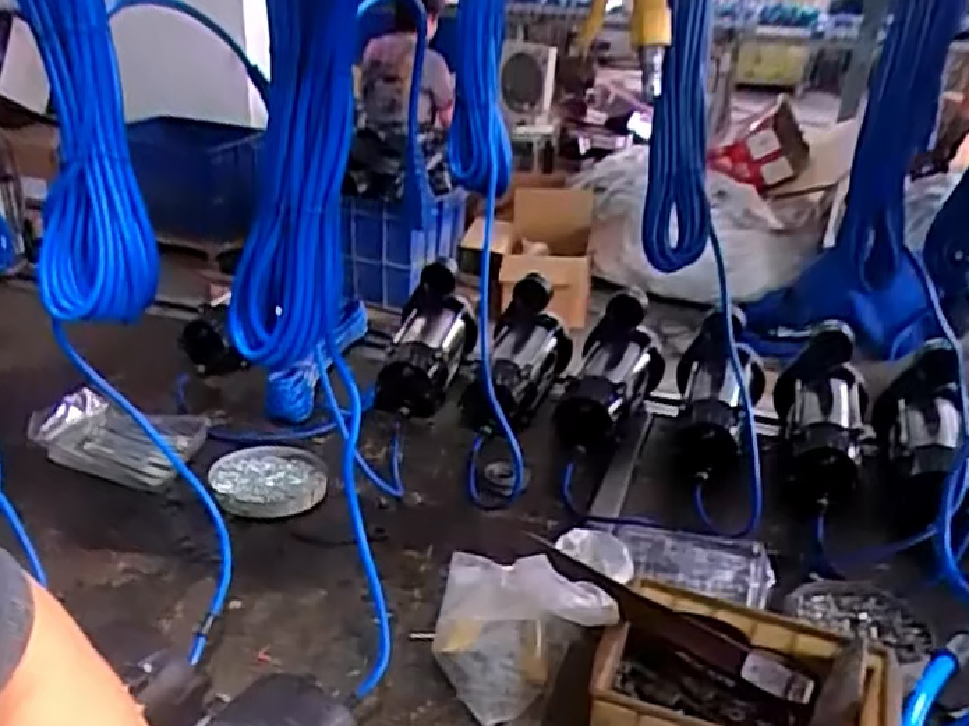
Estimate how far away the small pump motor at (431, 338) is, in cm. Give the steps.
Opposite edges: (452, 261), (392, 413)
Physical size: about 24.3 cm
Size in the image = sqrt((452 - 392)^2 + (413 - 261)^2) = 163 px
Focal length: about 920 px
Depth = focal length * physical size / size in the image = 920 * 24.3 / 163 = 137.2 cm
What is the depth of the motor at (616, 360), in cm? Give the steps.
Opposite edges: (643, 294), (568, 447)
Physical size: about 23.9 cm
Size in the image = sqrt((643 - 568)^2 + (447 - 294)^2) = 170 px
Depth = focal length * physical size / size in the image = 920 * 23.9 / 170 = 129.3 cm
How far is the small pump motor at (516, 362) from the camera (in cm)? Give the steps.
Opposite edges: (550, 286), (473, 430)
Physical size: about 23.7 cm
Size in the image = sqrt((550 - 473)^2 + (430 - 286)^2) = 163 px
Depth = focal length * physical size / size in the image = 920 * 23.7 / 163 = 133.8 cm
